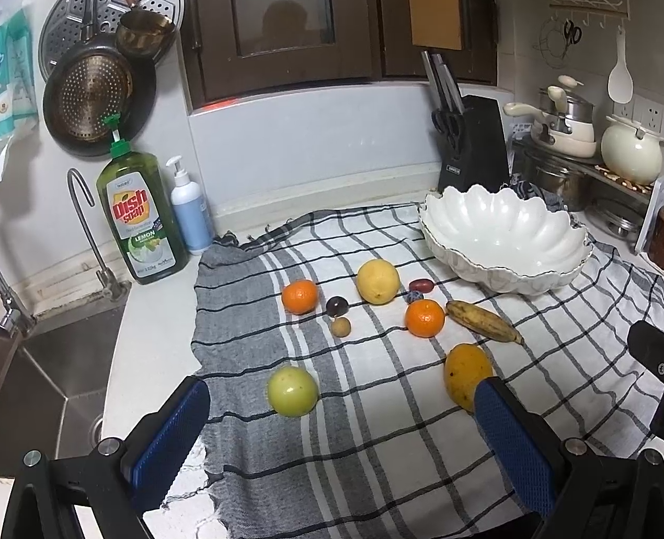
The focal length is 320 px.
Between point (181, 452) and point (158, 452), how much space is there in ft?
0.043

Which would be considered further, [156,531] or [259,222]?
[259,222]

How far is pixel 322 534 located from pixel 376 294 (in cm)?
27.5

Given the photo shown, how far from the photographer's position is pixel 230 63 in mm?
511

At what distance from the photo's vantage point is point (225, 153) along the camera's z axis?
55.6 cm

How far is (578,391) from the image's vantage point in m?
0.258

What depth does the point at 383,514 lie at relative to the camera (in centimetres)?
20.2

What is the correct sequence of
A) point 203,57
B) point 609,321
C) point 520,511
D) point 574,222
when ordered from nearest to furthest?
point 520,511
point 609,321
point 203,57
point 574,222

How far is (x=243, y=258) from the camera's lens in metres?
0.529

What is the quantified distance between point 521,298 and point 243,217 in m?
0.515

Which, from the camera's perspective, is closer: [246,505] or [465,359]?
[246,505]

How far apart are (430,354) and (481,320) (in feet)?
0.241

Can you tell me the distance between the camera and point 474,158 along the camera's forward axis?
58.9 centimetres

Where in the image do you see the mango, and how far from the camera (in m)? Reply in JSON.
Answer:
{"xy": [466, 374], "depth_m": 0.272}

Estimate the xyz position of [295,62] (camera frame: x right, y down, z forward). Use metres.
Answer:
(-0.073, -0.406, 0.533)

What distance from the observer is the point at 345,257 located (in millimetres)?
511

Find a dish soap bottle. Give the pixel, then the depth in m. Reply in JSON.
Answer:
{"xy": [142, 215], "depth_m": 0.450}

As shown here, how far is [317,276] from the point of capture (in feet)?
1.571

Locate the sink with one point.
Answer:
(48,393)

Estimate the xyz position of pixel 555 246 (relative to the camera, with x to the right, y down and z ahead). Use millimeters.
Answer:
(379, -45, 452)
